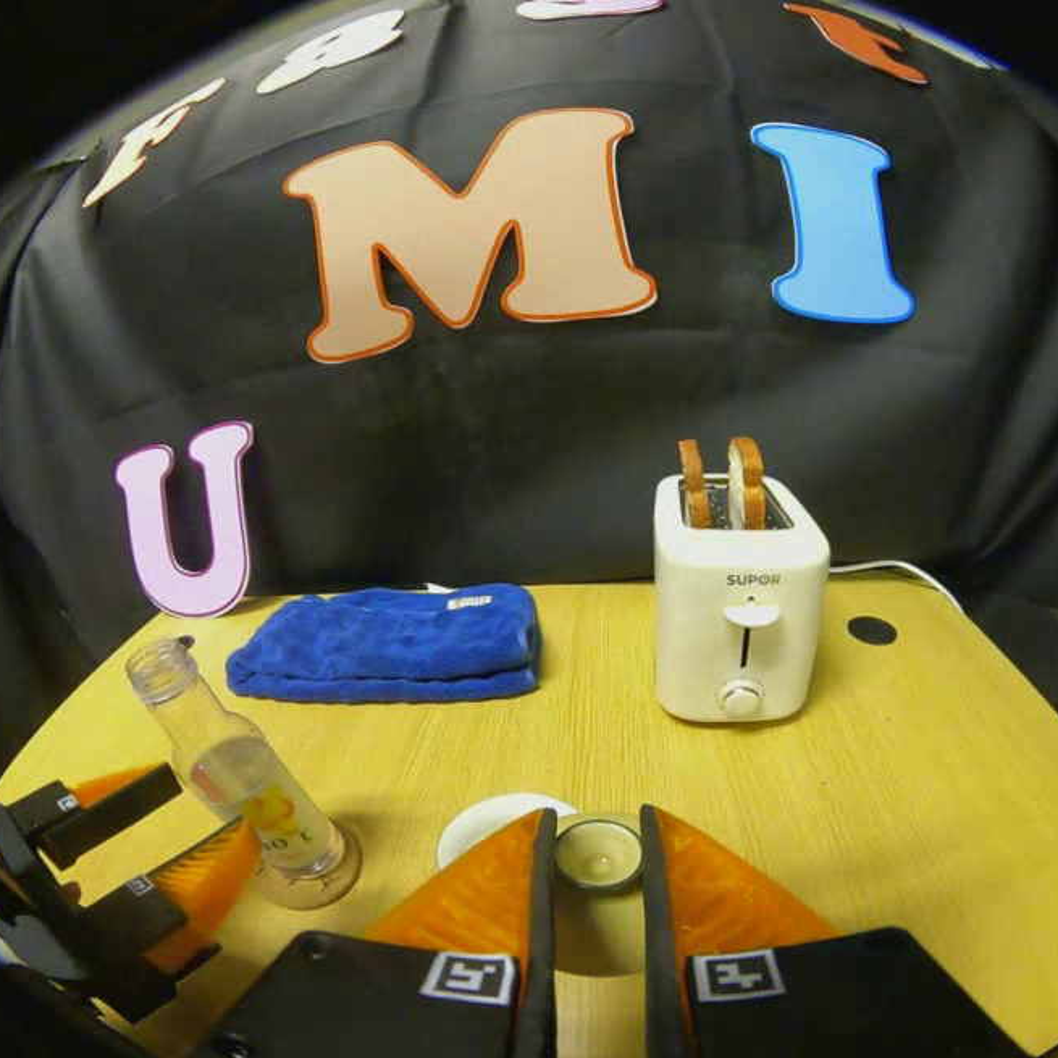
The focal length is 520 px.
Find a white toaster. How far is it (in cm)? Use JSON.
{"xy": [737, 575], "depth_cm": 33.7}
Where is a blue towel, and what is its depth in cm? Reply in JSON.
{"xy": [378, 643], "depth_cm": 51.5}
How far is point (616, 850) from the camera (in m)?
0.127
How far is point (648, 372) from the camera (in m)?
0.519
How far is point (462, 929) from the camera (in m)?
0.082
